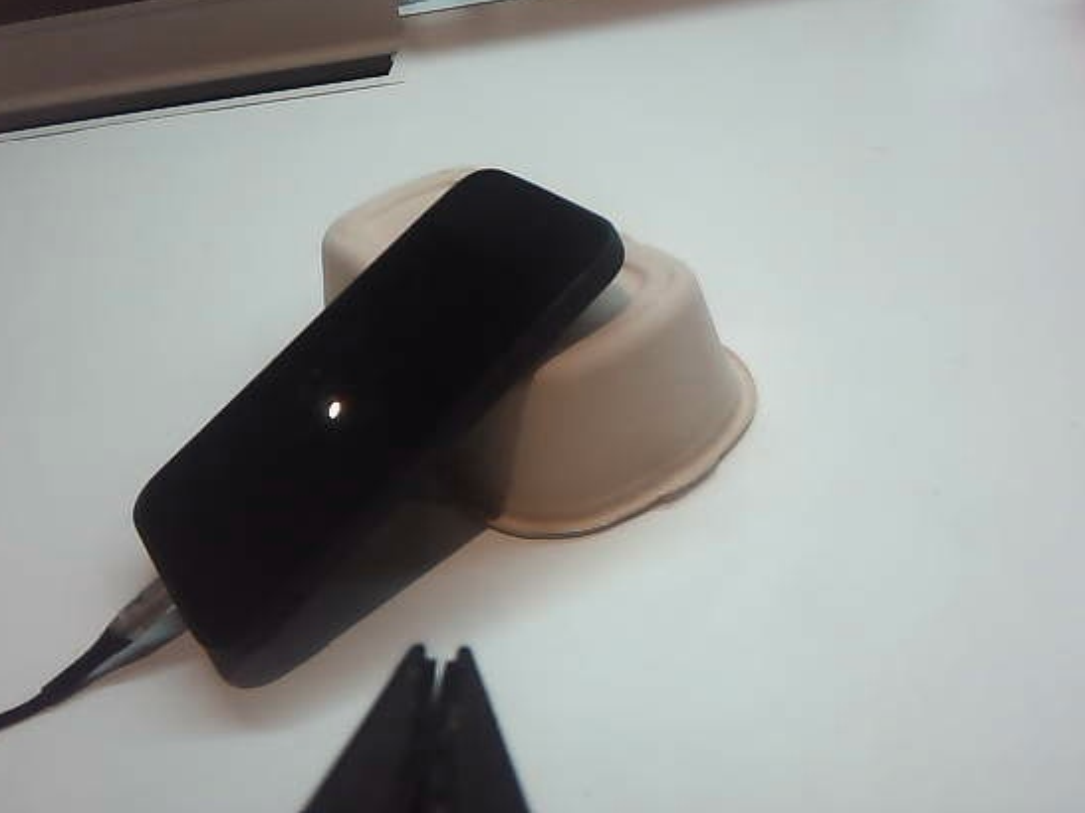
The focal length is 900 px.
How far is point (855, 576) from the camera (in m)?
0.246
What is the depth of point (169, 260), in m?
0.461
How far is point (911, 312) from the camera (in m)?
0.333
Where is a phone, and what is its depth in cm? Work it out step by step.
Position in the image: (298, 514)
Endpoints: (188, 628), (605, 220)
Span in pixels = sqrt((605 - 188)^2 + (628 - 220)^2) = 583 px
True span ≈ 16.3 cm
Distance from the camera = focal length * true span / span in pixels = 900 * 16.3 / 583 = 25.2 cm
